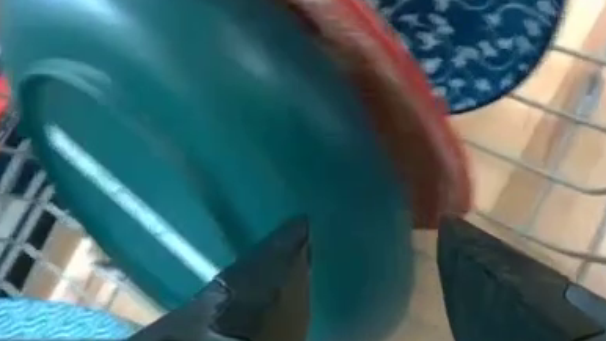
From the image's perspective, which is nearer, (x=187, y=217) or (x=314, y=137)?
(x=314, y=137)

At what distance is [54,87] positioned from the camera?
6.67 inches

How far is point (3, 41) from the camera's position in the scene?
7.16 inches

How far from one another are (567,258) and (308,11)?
0.164m

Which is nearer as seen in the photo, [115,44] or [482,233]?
[482,233]

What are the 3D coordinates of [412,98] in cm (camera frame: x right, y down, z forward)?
(2.6, -1.7, 11.7)

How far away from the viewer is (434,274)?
236 mm

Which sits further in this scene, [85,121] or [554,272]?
[85,121]

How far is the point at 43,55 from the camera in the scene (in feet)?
0.533

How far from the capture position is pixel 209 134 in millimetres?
133

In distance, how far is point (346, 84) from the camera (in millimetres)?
128

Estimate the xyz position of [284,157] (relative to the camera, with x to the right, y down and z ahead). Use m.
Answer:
(-0.004, -0.003, 0.129)

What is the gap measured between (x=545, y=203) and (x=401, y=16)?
0.105 m

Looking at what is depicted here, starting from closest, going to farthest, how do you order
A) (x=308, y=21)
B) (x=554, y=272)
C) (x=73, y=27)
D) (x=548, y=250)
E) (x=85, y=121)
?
(x=554, y=272), (x=308, y=21), (x=73, y=27), (x=85, y=121), (x=548, y=250)

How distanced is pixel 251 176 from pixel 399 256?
1.98 inches

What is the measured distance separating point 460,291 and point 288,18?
0.077m

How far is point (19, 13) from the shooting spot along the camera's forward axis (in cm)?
16.5

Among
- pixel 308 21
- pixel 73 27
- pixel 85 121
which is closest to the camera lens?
pixel 308 21

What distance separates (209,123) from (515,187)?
15.6 cm

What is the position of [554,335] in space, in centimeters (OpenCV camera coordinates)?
(3.1, 2.0, 6.1)

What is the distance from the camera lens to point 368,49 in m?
0.116

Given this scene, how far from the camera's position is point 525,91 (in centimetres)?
23.3
